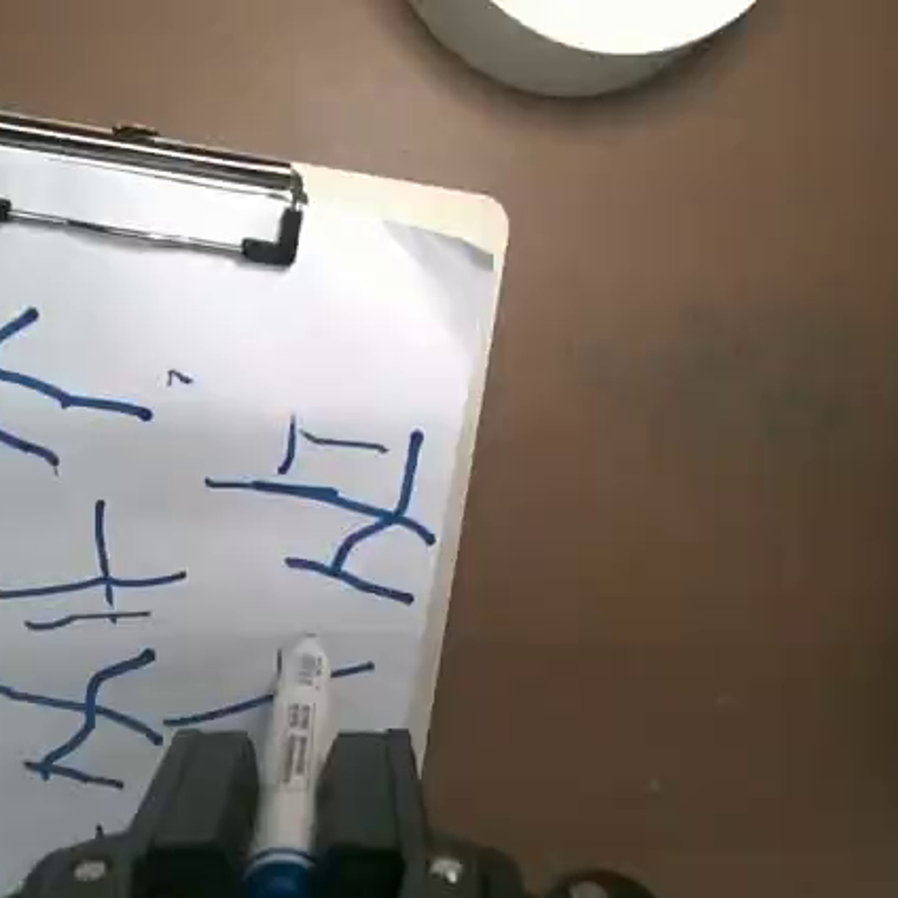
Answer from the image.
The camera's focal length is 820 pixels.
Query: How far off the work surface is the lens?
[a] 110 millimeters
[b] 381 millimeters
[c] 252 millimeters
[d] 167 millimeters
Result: [c] 252 millimeters
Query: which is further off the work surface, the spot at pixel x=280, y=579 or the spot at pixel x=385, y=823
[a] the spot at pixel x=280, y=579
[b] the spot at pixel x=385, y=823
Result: [b] the spot at pixel x=385, y=823
